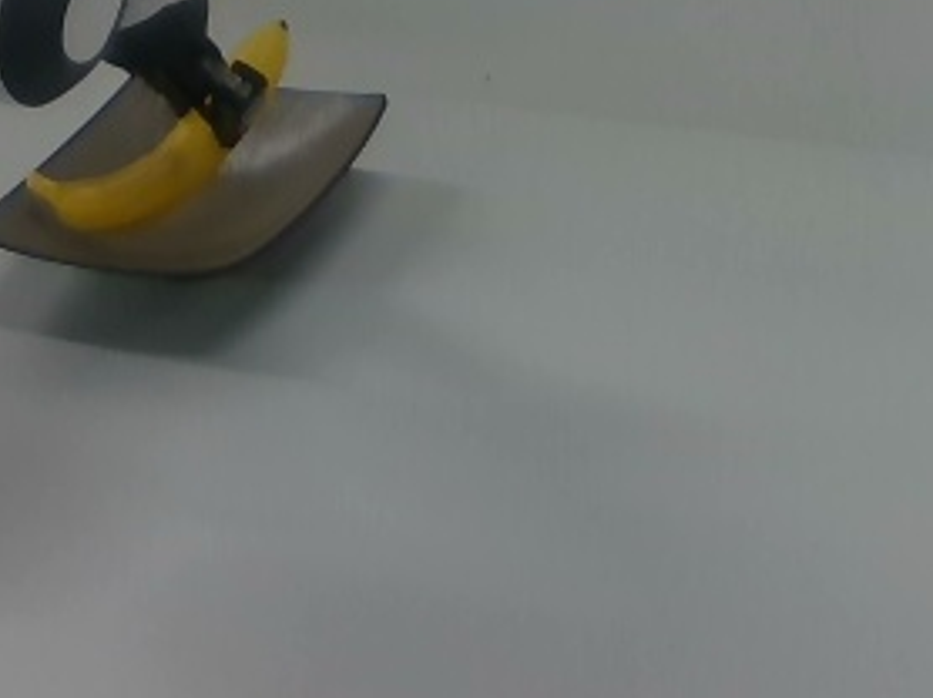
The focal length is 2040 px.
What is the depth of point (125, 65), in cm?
115.5
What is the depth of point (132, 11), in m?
1.099
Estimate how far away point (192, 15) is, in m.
1.152
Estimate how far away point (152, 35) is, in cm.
113.3
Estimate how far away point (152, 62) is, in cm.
115.3
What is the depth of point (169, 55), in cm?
115.5
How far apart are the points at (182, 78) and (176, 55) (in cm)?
4.2
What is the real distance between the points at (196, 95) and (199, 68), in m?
0.043
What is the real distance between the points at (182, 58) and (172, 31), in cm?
2.8
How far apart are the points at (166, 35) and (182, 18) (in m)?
0.014
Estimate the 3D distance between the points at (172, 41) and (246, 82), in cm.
5.4
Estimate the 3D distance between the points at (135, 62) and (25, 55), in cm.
18.5
